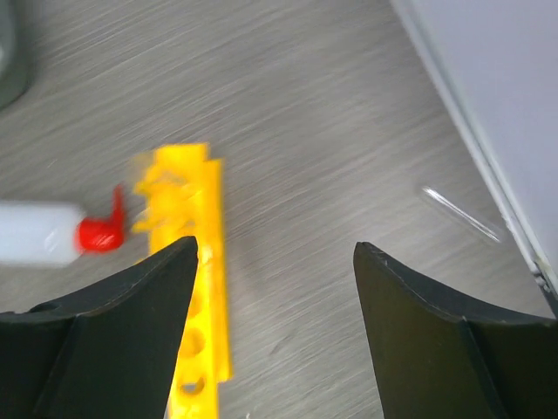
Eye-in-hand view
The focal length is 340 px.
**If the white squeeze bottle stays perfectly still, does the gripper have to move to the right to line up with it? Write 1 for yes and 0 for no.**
0

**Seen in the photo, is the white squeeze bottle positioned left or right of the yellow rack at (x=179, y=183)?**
Left.

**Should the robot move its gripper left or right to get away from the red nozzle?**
Right.

